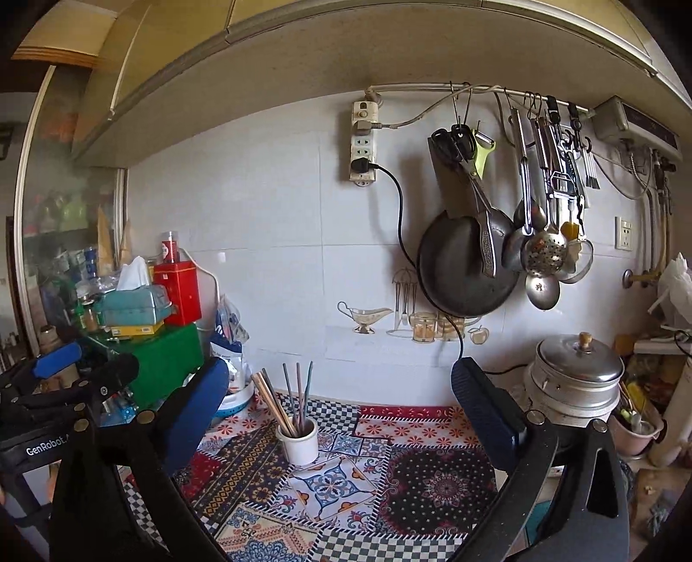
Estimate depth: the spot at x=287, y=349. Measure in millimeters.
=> 728 millimetres
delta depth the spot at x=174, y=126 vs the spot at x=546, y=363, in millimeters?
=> 185 millimetres
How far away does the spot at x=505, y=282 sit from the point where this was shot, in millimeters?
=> 474 millimetres
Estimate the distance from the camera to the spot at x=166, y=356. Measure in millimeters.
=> 625 millimetres
